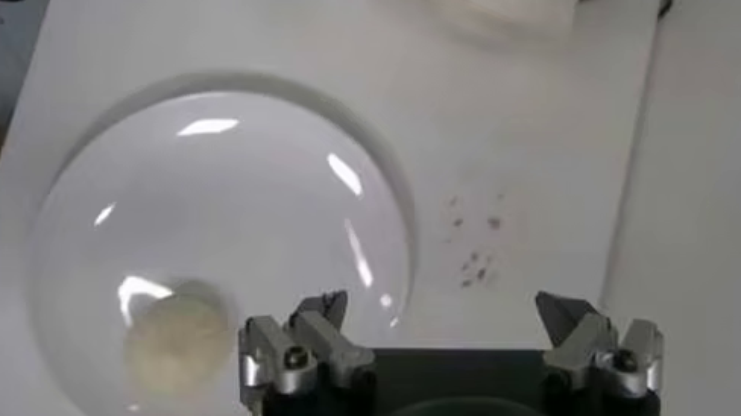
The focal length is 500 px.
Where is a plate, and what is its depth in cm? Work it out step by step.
Location: (223, 204)
Endpoints: (61, 387), (361, 144)
Apparent size = √((361 − 61)² + (387 − 144)²) = 386 px
Physical size ≈ 32.3 cm
Depth = focal length × physical size / apparent size = 500 × 32.3 / 386 = 41.8 cm
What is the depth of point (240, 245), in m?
0.459
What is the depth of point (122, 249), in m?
0.429
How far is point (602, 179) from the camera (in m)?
0.574
